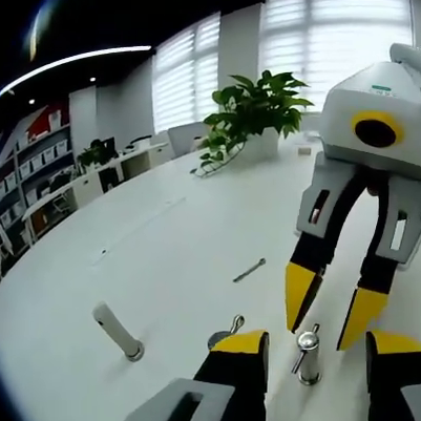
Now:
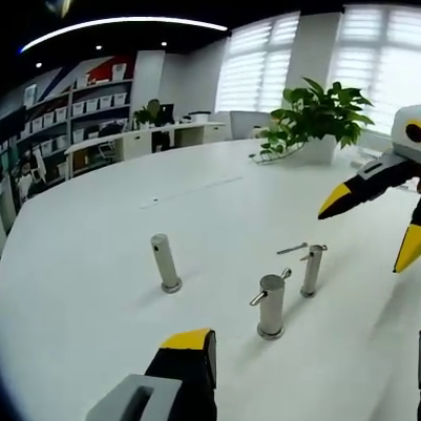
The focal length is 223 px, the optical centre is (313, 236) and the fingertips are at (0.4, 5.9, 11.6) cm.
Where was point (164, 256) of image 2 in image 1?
[113, 326]
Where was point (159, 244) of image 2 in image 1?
[101, 318]
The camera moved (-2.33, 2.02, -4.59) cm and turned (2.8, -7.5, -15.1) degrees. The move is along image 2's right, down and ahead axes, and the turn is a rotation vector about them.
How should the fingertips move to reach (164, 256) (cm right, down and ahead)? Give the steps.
Same point in image 1: (113, 326)
Lens distortion: too large to triangulate
Depth by eye ≈ 19.0 cm
Right of the camera ≈ -15.2 cm
Down from the camera ≈ 2.0 cm
Offset = (right, down, depth) - fingertips = (-15.2, 2.0, 19.0) - (0.4, 5.9, 11.6) = (-15.6, -3.9, 7.4) cm
Would the fingertips close on that exact spot? no
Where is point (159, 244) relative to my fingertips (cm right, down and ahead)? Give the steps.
Same point in image 1: (101, 318)
Lens distortion: too large to triangulate
Depth by eye ≈ 18.1 cm
Right of the camera ≈ -15.1 cm
Down from the camera ≈ 0.8 cm
Offset = (right, down, depth) - fingertips = (-15.1, 0.8, 18.1) - (0.4, 5.9, 11.6) = (-15.5, -5.1, 6.5) cm
Would the fingertips close on that exact spot? no
